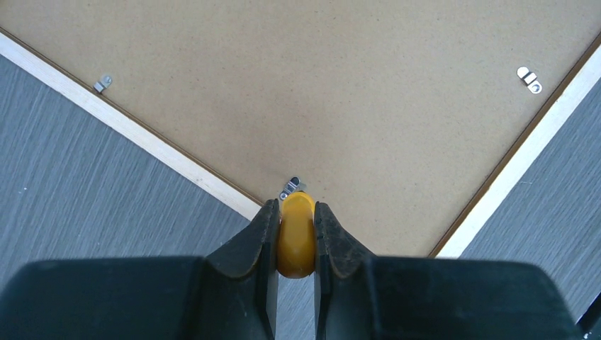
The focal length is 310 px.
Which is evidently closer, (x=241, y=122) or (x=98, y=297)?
(x=98, y=297)

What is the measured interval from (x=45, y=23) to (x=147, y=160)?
5.32 inches

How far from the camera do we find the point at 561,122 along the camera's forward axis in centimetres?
21.7

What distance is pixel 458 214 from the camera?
9.40 inches

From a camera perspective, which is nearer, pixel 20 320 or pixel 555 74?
pixel 20 320

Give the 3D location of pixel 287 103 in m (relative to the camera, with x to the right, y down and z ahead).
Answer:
(-0.010, -0.053, 0.239)

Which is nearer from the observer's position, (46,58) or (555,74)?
(555,74)

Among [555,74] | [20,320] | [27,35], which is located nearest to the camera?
[20,320]

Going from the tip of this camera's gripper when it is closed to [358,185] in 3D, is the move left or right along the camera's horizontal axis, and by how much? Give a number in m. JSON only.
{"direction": "right", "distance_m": 0.048}

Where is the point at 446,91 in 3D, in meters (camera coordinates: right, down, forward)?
(0.110, -0.061, 0.229)

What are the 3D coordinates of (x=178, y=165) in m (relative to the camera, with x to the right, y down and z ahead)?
(-0.096, -0.005, 0.243)

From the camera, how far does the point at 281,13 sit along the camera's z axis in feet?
0.759

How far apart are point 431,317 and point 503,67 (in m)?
0.254

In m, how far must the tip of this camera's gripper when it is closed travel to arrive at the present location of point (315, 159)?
0.098

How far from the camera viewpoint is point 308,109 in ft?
0.782

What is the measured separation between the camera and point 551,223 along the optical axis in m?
0.243

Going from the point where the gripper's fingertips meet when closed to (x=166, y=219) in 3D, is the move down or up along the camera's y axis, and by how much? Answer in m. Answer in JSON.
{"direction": "down", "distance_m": 0.024}

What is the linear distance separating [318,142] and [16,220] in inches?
11.33

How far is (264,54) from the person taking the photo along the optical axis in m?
0.236

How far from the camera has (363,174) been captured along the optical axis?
0.241 m

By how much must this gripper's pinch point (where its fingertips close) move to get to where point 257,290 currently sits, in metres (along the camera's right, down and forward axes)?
(-0.007, 0.007, -0.085)

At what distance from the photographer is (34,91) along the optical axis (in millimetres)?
263

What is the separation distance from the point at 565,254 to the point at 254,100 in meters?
0.279

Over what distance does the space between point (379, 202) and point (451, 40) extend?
0.132 meters

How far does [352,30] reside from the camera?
229mm

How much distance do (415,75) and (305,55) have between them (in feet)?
0.278

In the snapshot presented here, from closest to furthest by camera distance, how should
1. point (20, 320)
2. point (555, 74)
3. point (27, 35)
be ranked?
point (20, 320) → point (555, 74) → point (27, 35)
